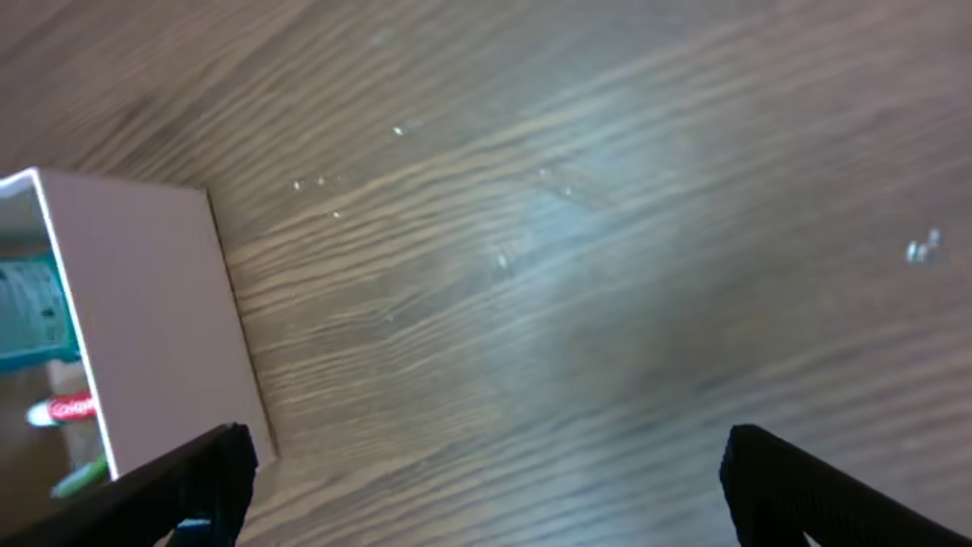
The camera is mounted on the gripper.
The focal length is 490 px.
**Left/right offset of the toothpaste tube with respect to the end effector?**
The side-to-side move that centers the gripper on the toothpaste tube is 11.5 inches to the left.

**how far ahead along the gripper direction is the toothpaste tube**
Only counting the approach direction, the toothpaste tube is forward of the fingertip plane by 7.7 inches.

